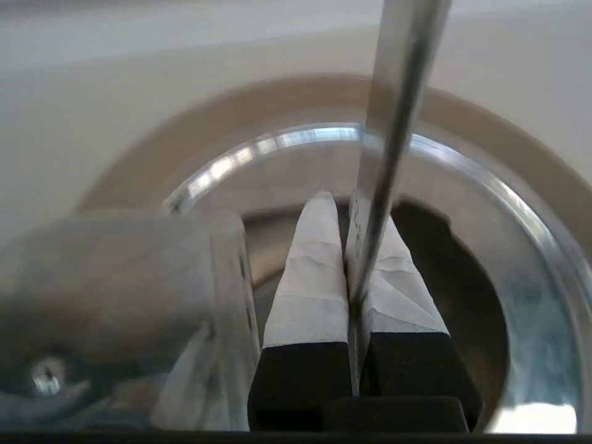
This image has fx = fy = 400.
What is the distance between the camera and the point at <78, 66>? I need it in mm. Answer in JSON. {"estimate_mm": 273}
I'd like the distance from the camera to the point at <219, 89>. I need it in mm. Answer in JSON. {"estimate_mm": 267}
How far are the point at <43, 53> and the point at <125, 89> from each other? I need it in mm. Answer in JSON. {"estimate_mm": 64}
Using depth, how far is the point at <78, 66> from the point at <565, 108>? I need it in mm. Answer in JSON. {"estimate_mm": 331}
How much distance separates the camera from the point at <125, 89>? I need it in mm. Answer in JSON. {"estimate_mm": 265}
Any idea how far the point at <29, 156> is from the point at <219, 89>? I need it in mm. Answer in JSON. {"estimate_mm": 121}
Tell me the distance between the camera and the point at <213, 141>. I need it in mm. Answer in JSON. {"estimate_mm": 239}
